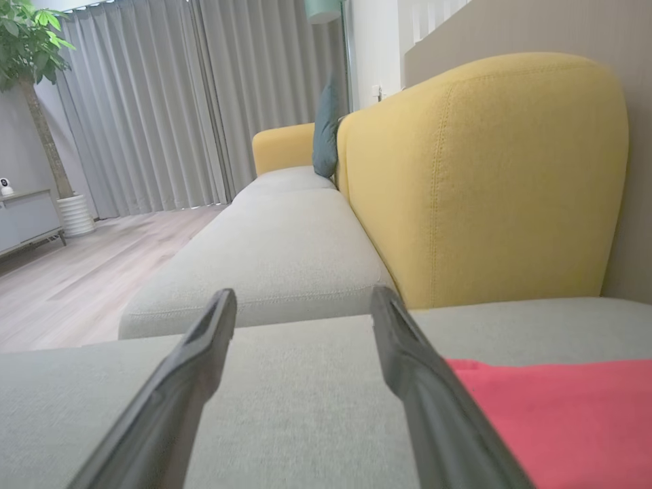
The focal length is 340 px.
What depth would a depth sensor at the camera report for point (40, 430) (cm)? Digits only. Answer: 27.6
Give me the depth of point (599, 278). I need it in cm. Digits only. Answer: 55.9
What's the z-distance of point (0, 71) from the camera (cm)? Digits only. Answer: 253.4
Which is further off, point (317, 379) or point (123, 432)? Answer: point (317, 379)
Where along the depth axis is point (413, 39), counting from the camera (cm)? Digits only. Answer: 163.6
Could you estimate how far point (502, 276) is from the camera (cm)? Digits only. Answer: 54.2
